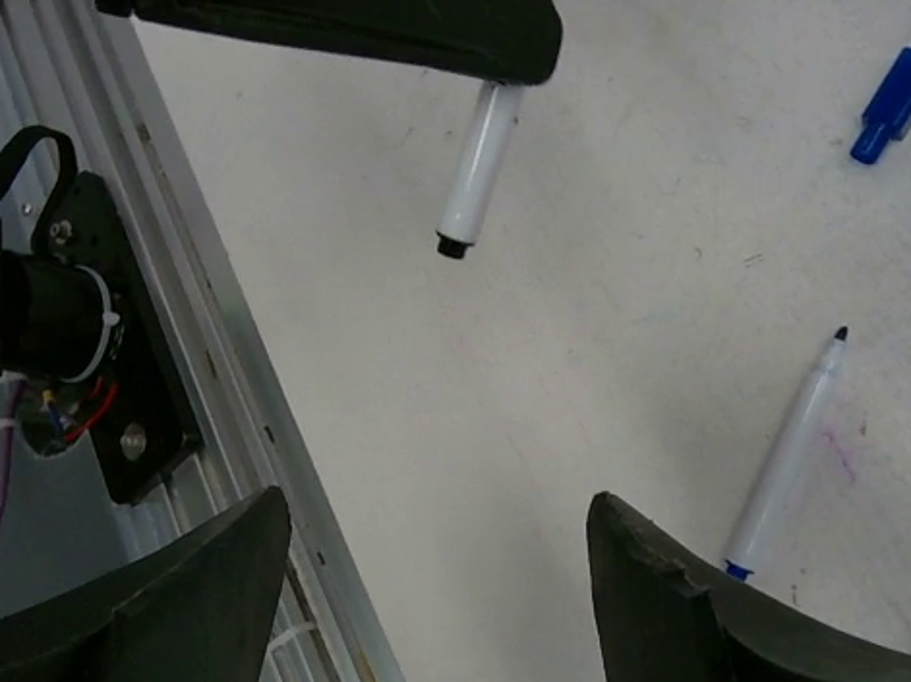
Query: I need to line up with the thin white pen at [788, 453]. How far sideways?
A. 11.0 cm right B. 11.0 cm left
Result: A. 11.0 cm right
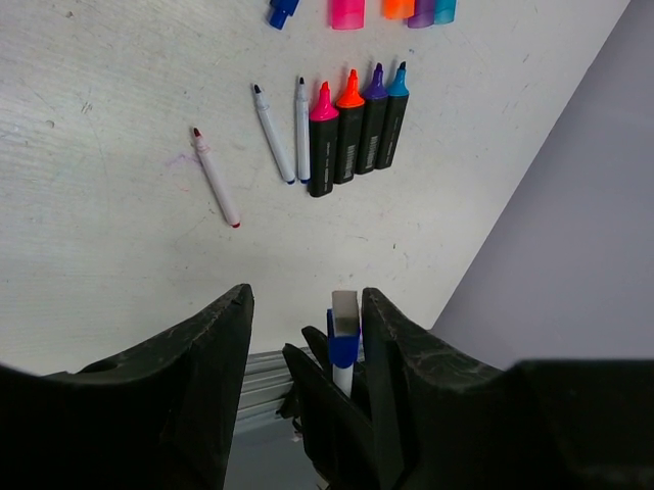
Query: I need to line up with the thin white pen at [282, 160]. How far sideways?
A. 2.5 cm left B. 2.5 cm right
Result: A. 2.5 cm left
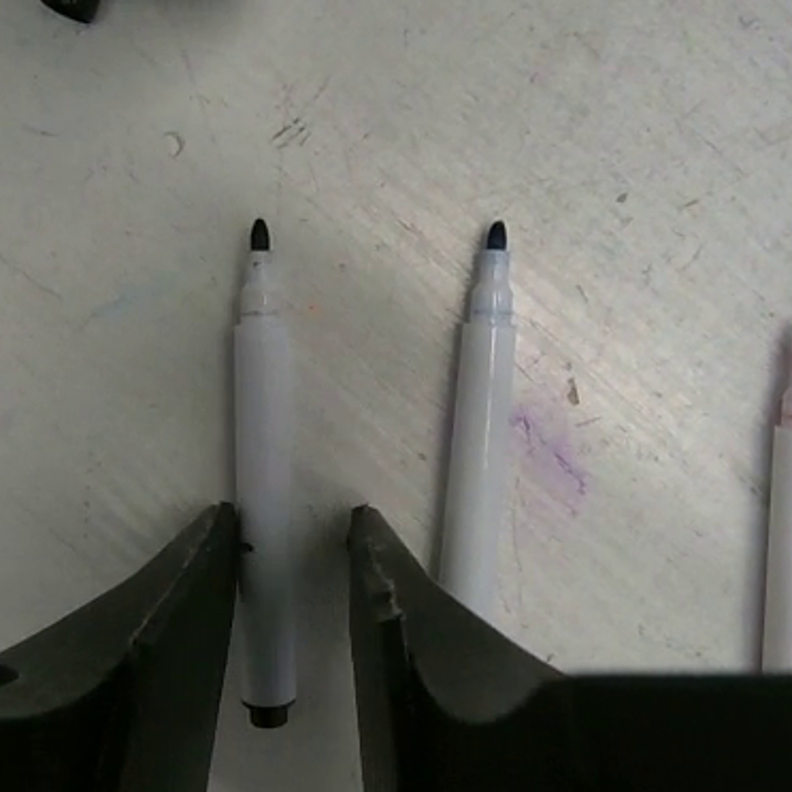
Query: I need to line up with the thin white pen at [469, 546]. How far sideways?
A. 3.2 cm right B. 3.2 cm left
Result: A. 3.2 cm right
